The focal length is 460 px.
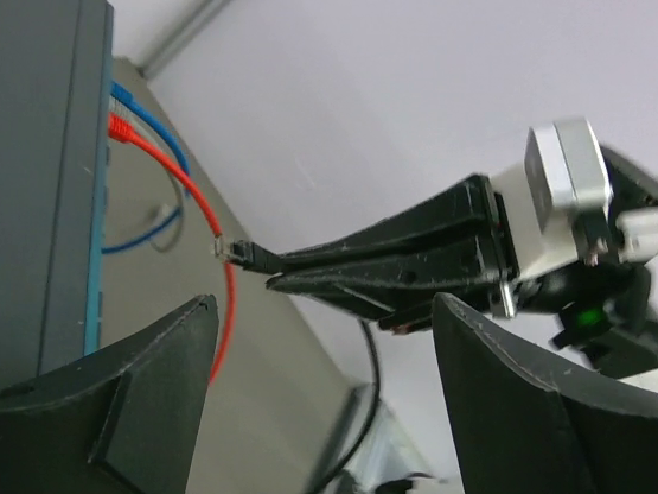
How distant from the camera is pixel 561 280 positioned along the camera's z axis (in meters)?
0.304

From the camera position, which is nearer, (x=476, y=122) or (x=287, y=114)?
(x=476, y=122)

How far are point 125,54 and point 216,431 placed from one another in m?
0.629

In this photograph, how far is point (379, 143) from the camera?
30.20 inches

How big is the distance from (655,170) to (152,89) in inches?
32.96

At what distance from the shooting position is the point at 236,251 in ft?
0.752

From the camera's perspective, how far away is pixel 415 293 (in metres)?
0.265

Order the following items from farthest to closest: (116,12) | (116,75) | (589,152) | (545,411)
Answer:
(116,75) → (116,12) → (589,152) → (545,411)

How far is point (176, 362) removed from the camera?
110mm

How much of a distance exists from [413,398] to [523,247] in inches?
29.17

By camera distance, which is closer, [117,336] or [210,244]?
[117,336]

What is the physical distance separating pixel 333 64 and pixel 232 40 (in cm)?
18.4

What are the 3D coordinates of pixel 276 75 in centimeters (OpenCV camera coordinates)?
(-8.9, -29.0, 78.0)

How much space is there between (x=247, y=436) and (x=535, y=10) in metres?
0.702

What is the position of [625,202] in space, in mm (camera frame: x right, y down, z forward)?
(170, -26, 267)

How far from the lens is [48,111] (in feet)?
0.650

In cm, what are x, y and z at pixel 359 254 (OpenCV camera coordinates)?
(1.7, 0.4, 26.0)

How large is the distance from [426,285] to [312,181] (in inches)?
23.63

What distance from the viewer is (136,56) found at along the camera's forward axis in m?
0.807

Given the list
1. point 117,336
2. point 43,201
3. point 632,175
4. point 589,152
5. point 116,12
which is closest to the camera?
point 43,201

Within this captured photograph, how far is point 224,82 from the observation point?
2.664ft

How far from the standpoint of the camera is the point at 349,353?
2.976ft

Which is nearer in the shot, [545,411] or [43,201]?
[545,411]
